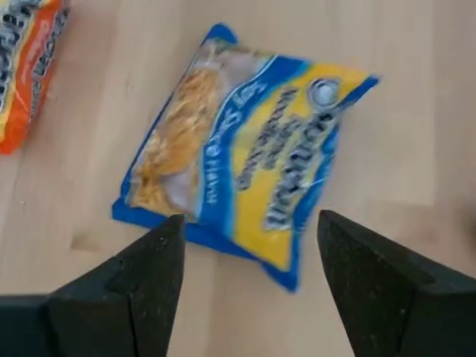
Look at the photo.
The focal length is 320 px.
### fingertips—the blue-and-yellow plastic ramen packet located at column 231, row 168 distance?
approx. 74 mm

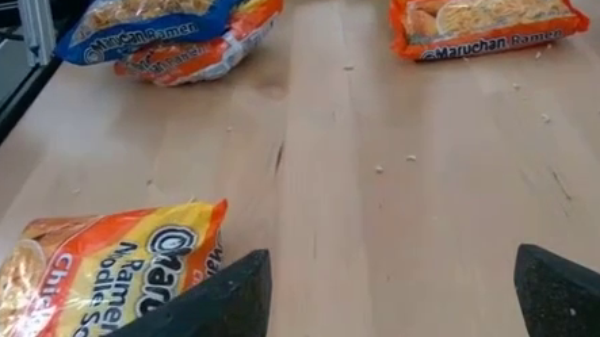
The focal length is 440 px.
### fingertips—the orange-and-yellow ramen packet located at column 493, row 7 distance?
approx. 296 mm

